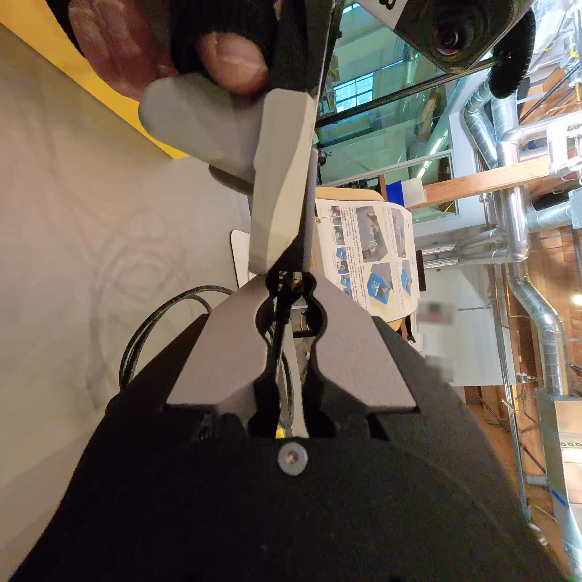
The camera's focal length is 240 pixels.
The depth at the spot at pixel (254, 358) is 76 millimetres.
The distance between the lens and the spot at pixel (300, 5) is 71 millimetres.
The distance of the spot at pixel (300, 5) from the spot at pixel (560, 241) is about 4484 millimetres.
In this image, the depth of the spot at pixel (560, 241) is roughly 3023 millimetres.
Checking the spot at pixel (569, 117) against the spot at pixel (11, 114), the one with less depth is the spot at pixel (11, 114).
The distance from the camera to the spot at pixel (63, 100) is 233 millimetres.
